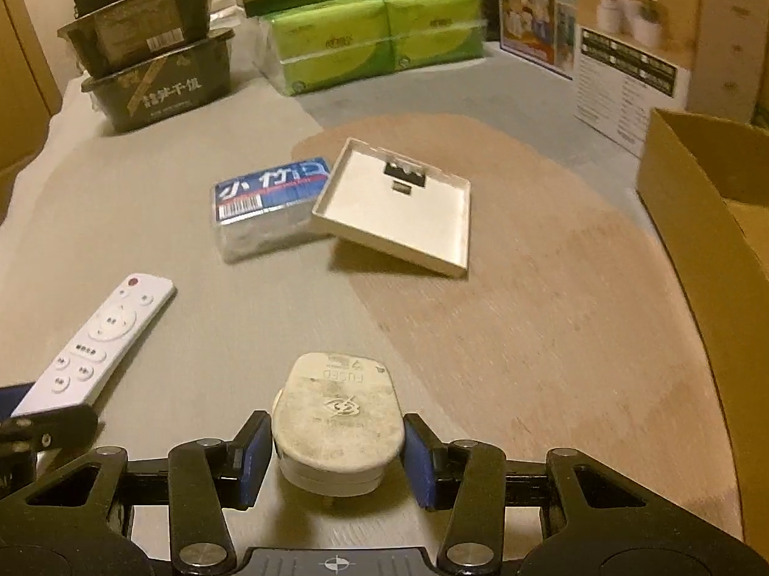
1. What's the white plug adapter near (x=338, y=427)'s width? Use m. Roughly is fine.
0.04 meters.
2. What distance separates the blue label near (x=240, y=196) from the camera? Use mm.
273 millimeters.
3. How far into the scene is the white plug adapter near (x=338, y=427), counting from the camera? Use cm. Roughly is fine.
13 centimeters.
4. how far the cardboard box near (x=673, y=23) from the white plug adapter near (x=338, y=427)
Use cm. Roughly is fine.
34 centimeters.
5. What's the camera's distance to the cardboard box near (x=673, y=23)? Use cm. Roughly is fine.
20 centimeters.
